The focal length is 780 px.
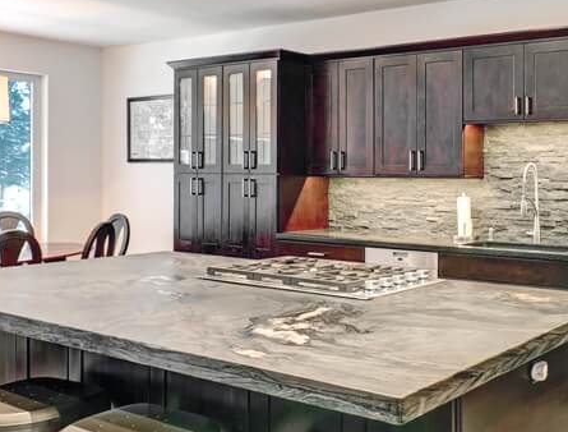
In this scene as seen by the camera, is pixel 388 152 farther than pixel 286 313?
Yes

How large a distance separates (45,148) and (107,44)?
1.18 meters

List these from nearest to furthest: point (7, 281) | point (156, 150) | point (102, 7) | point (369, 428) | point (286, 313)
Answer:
point (369, 428)
point (286, 313)
point (7, 281)
point (102, 7)
point (156, 150)

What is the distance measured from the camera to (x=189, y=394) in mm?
2428

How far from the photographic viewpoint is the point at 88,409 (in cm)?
245

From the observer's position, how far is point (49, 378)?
103 inches

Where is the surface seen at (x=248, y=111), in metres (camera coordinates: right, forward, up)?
(-0.26, 6.07, 0.77)

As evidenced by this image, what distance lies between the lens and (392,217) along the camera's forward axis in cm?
598

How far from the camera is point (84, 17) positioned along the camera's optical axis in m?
6.65

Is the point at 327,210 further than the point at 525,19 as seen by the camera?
Yes

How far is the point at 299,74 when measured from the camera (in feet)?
19.9

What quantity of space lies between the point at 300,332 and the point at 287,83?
13.6 ft

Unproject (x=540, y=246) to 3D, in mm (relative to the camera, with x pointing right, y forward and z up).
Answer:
(1660, 4956, -190)

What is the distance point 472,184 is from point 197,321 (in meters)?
3.72

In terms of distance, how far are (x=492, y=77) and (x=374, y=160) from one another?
1.06m

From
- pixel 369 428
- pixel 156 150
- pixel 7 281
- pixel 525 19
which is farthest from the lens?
pixel 156 150

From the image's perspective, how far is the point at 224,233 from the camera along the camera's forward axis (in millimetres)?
6254

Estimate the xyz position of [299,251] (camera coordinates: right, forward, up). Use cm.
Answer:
(11, 571, -26)

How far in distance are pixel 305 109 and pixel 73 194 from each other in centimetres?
296

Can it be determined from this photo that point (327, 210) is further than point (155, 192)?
No

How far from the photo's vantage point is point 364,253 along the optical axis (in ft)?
17.4

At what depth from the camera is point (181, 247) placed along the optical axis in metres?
6.63

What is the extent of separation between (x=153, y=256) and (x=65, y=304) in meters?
1.50
